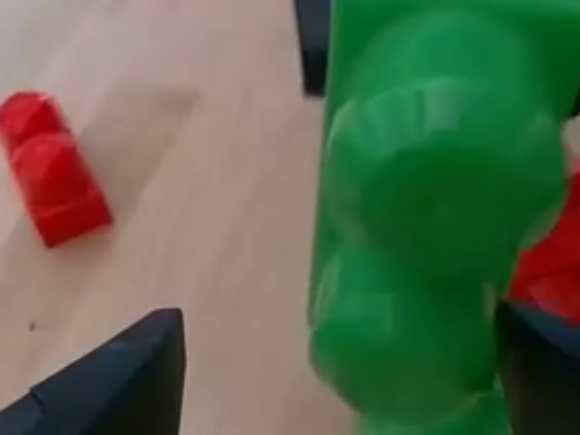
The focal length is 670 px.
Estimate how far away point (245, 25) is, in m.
0.383
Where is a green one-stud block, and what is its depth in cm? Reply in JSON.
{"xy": [465, 23], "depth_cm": 7.6}
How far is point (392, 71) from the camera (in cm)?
7.4
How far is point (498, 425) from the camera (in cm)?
20.2
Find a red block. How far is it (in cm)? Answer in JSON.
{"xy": [56, 183], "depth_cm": 27.0}
